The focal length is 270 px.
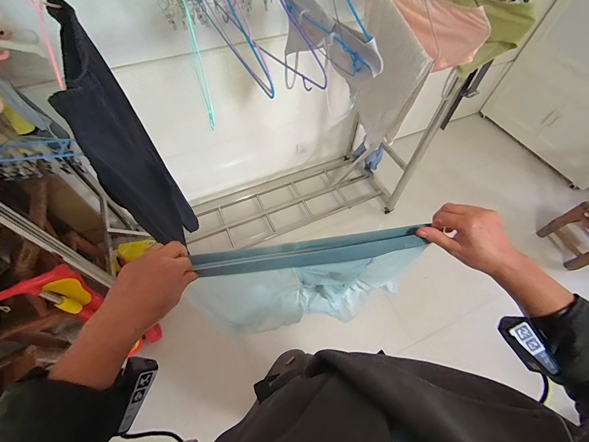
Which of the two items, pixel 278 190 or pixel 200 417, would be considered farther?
pixel 278 190

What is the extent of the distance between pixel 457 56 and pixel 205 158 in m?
1.25

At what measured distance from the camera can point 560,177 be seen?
200.8 cm

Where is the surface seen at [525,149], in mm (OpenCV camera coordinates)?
(1845, -573, 2158)

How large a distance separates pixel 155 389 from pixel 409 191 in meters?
1.70

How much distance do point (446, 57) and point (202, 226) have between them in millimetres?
1344

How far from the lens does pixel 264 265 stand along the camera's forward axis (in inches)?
16.06

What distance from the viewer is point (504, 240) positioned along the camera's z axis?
1.206 feet

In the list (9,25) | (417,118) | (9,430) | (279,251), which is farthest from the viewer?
(417,118)

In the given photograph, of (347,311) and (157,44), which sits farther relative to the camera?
(157,44)

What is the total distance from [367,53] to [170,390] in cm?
151.2

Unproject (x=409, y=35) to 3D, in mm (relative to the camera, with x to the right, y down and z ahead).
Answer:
(299, -483, 702)

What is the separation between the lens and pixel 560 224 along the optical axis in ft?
5.22

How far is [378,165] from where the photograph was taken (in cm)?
179.1

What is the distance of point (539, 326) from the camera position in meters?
0.34

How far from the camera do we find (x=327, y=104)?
1.63m

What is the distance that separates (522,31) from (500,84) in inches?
68.74

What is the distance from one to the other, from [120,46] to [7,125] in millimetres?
470

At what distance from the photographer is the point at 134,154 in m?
0.66

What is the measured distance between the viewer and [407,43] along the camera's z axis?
711 mm

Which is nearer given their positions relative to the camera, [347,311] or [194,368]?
[347,311]

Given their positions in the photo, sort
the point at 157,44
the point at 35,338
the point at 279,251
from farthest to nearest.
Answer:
the point at 35,338
the point at 157,44
the point at 279,251

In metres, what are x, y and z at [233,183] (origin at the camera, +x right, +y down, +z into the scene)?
(-0.391, -0.237, 1.720)
